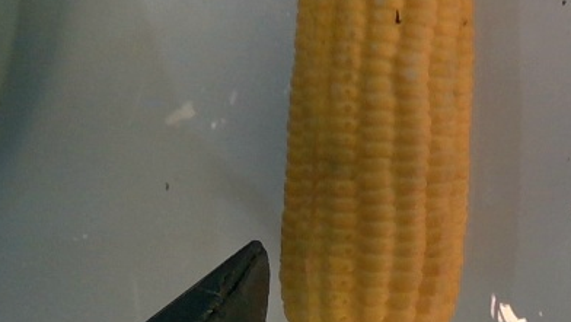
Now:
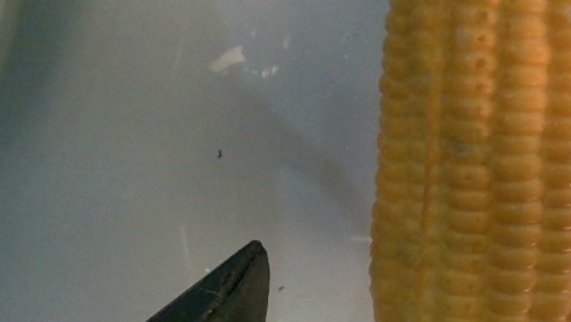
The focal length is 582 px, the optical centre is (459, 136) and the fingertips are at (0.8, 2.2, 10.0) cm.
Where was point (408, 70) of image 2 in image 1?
[302, 114]
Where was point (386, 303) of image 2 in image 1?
[289, 288]
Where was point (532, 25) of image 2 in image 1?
[382, 82]
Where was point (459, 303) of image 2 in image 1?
[337, 281]
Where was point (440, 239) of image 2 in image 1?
[324, 235]
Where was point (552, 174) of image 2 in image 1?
[401, 185]
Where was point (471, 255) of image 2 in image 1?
[345, 245]
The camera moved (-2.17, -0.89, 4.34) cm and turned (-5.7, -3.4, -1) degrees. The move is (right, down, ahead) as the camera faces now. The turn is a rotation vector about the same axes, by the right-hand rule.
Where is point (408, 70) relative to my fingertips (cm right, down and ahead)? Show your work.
Match in image 1: (302, 114)
Lens distortion: small
Corrected for the turn = (302, 114) rotated by (5.7, 3.4, 1) degrees = (338, 54)
Shift in x = 338 − 408 = -70 px
Pixels from centre = 338 − 459 = -121 px
Depth = (focal length × move right − pixels from centre × move ahead) / shift = (582 × (-2.17) − (-121) × 4.34) / (-70) = (-1262.94 − (-525.14)) / (-70) = -737.8 / (-70) = 10.5 cm
Right of the camera = (x − centre x) × depth / focal length = (408 − 459) × 10.5 / 582 = -0.9 cm
Down from the camera = (y − centre y) × depth / focal length = (70 − 136) × 10.5 / 582 = -1.2 cm
From the fingertips = (right, down, depth) − fingertips = (-0.9, -1.2, 10.5) − (0.8, 2.2, 10.0) = (-1.7, -3.4, 0.5) cm
Would the fingertips close on that exact spot? no
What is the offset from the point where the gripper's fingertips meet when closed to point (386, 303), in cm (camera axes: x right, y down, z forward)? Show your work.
Match in image 1: (289, 288)
Lens distortion: small
Corrected for the turn = (289, 288) rotated by (5.7, 3.4, 1) degrees = (327, 223)
Shift in y = 223 − 303 = -80 px
Pixels from centre = 223 − 136 = 87 px
Depth = (focal length × move down − pixels from centre × move ahead) / shift = (582 × (-0.89) − 87 × 4.34) / (-80) = (-517.98 − 377.58) / (-80) = -895.56 / (-80) = 11.2 cm
Right of the camera = (x − centre x) × depth / focal length = (386 − 459) × 11.2 / 582 = -1.4 cm
Down from the camera = (y − centre y) × depth / focal length = (303 − 136) × 11.2 / 582 = 3.2 cm
From the fingertips = (right, down, depth) − fingertips = (-1.4, 3.2, 11.2) − (0.8, 2.2, 10.0) = (-2.2, 1.0, 1.2) cm
Would the fingertips close on that exact spot? maybe
